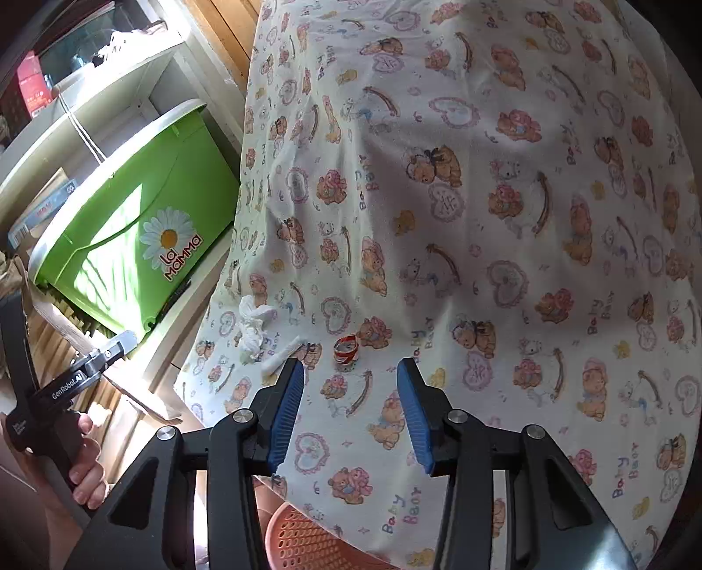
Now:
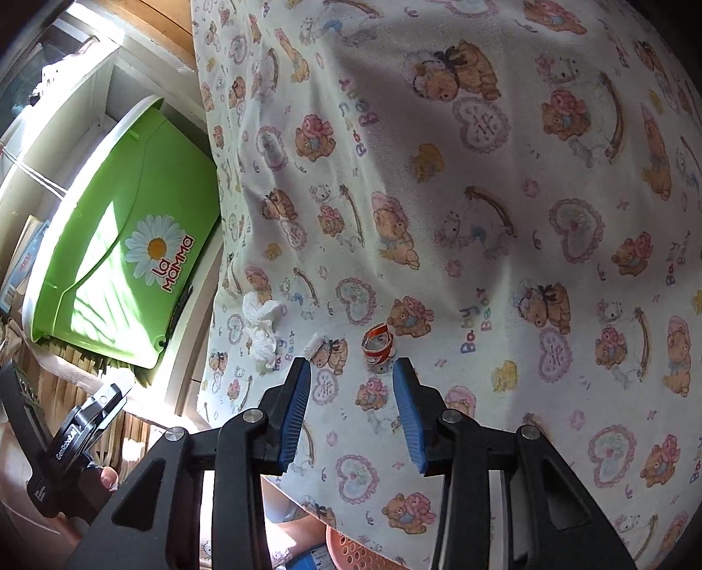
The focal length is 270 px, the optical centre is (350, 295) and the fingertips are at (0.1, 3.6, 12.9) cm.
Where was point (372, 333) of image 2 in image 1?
[342, 340]
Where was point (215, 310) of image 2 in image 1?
[211, 305]
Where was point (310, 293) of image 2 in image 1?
[300, 304]
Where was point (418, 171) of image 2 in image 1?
[397, 227]
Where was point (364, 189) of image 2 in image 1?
[359, 233]
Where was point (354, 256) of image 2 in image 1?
[341, 281]
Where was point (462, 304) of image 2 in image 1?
[413, 327]
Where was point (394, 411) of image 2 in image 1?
[350, 401]
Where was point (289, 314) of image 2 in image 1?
[278, 318]
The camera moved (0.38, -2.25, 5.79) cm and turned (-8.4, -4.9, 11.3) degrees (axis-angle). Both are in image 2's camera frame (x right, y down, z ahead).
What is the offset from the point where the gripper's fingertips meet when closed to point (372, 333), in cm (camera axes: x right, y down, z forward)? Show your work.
Match in image 1: (342, 340)
Lens distortion: small
With the camera's turn undone = (342, 340) rotated by (8.4, 4.9, -11.3) degrees = (370, 299)
Shift in y = 299 - 333 = -34 px
Pixels from centre = 299 - 295 = 4 px
Depth = (focal length * move down - pixels from centre * move ahead) / shift = (270 * (-2.25) - 4 * 5.79) / (-34) = (-607.5 - 23.16) / (-34) = -630.66 / (-34) = 18.5 cm
Right of the camera = (x - centre x) * depth / focal length = (372 - 350) * 18.5 / 270 = 1.5 cm
Down from the camera = (y - centre y) * depth / focal length = (333 - 295) * 18.5 / 270 = 2.6 cm
Offset = (right, down, depth) - fingertips = (1.5, 2.6, 18.5) - (0.1, 3.6, 12.9) = (1.4, -1.0, 5.6) cm
Between the fingers? no
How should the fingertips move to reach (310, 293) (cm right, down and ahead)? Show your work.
Match in image 1: (300, 304)
Lens distortion: small
With the camera's turn undone = (300, 304) rotated by (8.4, 4.9, -11.3) degrees = (322, 272)
Shift in y = 272 - 293 = -21 px
Pixels from centre = 272 - 295 = -23 px
Depth = (focal length * move down - pixels from centre * move ahead) / shift = (270 * (-2.25) - (-23) * 5.79) / (-21) = (-607.5 - (-133.17)) / (-21) = -474.33 / (-21) = 22.6 cm
Right of the camera = (x - centre x) * depth / focal length = (310 - 350) * 22.6 / 270 = -3.3 cm
Down from the camera = (y - centre y) * depth / focal length = (293 - 295) * 22.6 / 270 = -0.2 cm
Offset = (right, down, depth) - fingertips = (-3.3, -0.2, 22.6) - (0.1, 3.6, 12.9) = (-3.4, -3.8, 9.7) cm
Between the fingers? no
